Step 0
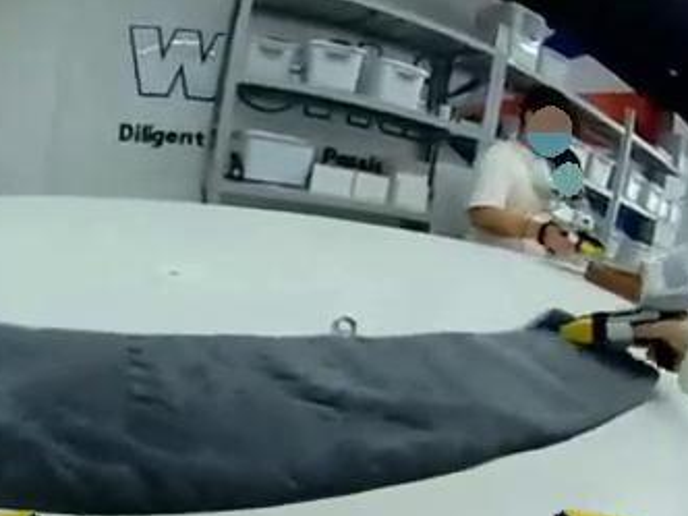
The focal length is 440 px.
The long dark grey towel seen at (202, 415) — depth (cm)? The photo places the long dark grey towel seen at (202, 415) at a depth of 22.3 centimetres.
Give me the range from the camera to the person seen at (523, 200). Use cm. The z-distance from the camera to the person seen at (523, 200) is 154.8 centimetres.
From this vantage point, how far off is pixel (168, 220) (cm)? The camera is separated from pixel (168, 220) by 77.9 centimetres.
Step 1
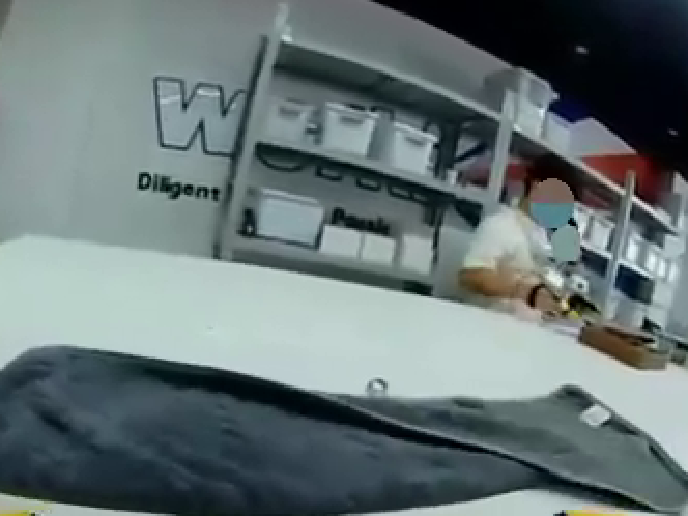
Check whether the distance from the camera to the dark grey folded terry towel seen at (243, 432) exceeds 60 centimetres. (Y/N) N.
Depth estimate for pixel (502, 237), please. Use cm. Pixel (502, 237) sits 162.6 centimetres from the camera.
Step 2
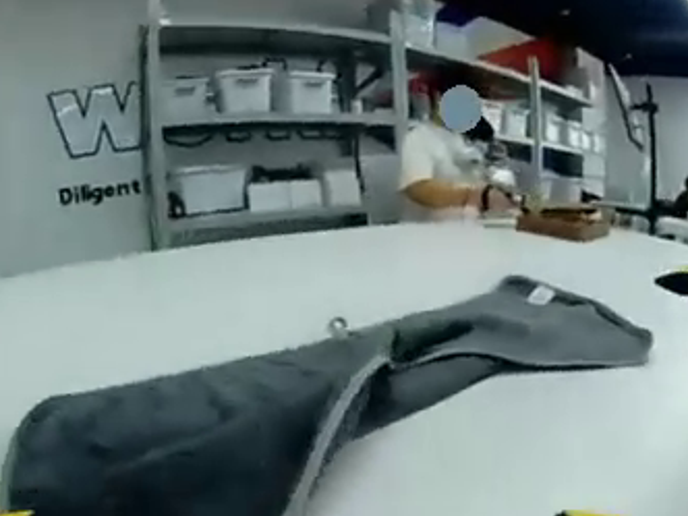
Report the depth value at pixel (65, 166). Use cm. The distance between the lens and pixel (65, 166) is 228.6 centimetres.
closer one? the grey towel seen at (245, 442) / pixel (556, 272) Checking the grey towel seen at (245, 442) against pixel (556, 272), the one with less depth is the grey towel seen at (245, 442).
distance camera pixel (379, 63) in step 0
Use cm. The depth of pixel (379, 63) in step 0 is 223.3 centimetres.
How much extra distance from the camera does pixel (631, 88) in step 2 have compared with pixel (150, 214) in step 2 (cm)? The front-to-back separation from pixel (150, 214) in step 2 back to pixel (631, 88) in step 2 is 220.1 centimetres.
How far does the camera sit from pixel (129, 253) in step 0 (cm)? Measured from the camera, pixel (129, 253) in step 0 is 52.5 centimetres away.
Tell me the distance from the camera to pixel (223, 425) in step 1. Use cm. From the look of it, pixel (223, 425) in step 1 is 30.0 centimetres from the camera.
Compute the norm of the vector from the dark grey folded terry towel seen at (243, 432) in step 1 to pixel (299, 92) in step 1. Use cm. A string stretched from the dark grey folded terry towel seen at (243, 432) in step 1 to pixel (299, 92) in step 1 would measure 278.2 centimetres.
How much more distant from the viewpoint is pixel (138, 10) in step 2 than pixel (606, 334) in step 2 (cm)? The depth offset of pixel (138, 10) in step 2 relative to pixel (606, 334) in step 2 is 187.2 centimetres.
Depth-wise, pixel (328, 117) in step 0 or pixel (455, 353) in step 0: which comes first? Of pixel (328, 117) in step 0 and pixel (455, 353) in step 0, nearest the camera position is pixel (455, 353) in step 0.
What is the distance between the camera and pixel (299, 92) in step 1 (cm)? Pixel (299, 92) in step 1 has a depth from the camera of 278.2 centimetres.
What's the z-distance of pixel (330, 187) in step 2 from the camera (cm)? The estimated depth of pixel (330, 187) in step 2 from the camera is 286.6 centimetres.
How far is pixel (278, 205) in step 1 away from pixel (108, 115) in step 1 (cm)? The distance separating pixel (278, 205) in step 1 and pixel (108, 115) in step 1 is roughly 123.7 centimetres.
